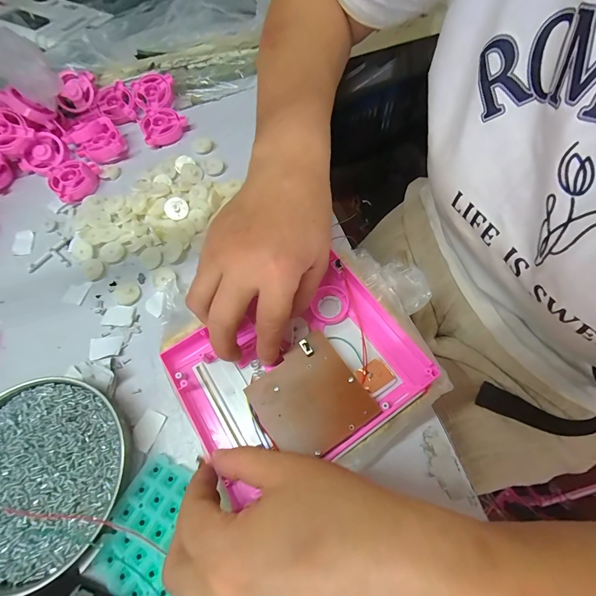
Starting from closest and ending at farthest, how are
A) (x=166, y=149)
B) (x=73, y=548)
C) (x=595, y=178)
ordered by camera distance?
(x=595, y=178) → (x=73, y=548) → (x=166, y=149)

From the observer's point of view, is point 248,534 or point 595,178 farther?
point 595,178

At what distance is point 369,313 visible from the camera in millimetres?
268

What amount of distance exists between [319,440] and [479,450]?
0.590ft

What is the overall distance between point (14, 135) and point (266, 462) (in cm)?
44.2

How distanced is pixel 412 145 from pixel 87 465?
953mm

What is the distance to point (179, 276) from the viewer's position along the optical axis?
32.6cm

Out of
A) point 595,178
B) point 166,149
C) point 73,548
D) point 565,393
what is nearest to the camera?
point 595,178

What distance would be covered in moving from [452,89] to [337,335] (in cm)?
19.3

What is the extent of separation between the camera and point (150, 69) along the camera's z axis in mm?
451

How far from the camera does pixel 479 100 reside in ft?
0.694

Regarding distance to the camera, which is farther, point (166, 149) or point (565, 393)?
point (166, 149)

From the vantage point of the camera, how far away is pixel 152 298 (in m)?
0.319

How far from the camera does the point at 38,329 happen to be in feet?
1.022

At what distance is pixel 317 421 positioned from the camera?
22.8 centimetres

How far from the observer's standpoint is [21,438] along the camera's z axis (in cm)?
25.7

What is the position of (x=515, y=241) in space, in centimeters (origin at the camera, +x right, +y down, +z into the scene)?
(14.6, -3.8, 22.3)

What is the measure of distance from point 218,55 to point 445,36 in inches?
13.53

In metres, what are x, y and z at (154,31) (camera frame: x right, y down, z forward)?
(-0.188, -0.349, 0.434)

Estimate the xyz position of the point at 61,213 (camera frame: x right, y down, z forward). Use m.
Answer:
(-0.261, -0.093, 0.365)

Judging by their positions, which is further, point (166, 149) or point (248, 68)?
point (248, 68)

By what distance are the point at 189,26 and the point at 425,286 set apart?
18.10 inches

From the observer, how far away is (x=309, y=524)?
0.145 metres
